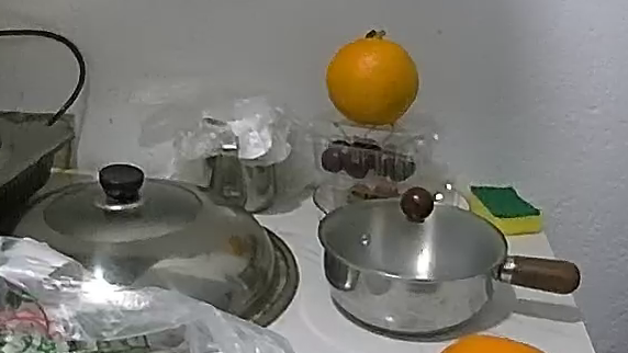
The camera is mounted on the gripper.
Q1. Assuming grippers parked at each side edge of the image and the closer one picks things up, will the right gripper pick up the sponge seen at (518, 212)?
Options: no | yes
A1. yes

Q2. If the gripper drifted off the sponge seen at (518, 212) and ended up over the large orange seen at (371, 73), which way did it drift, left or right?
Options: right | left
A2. left

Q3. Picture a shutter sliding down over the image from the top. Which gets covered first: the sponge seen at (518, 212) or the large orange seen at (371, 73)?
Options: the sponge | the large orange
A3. the large orange

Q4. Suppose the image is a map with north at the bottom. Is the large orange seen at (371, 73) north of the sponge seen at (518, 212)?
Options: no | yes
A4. no

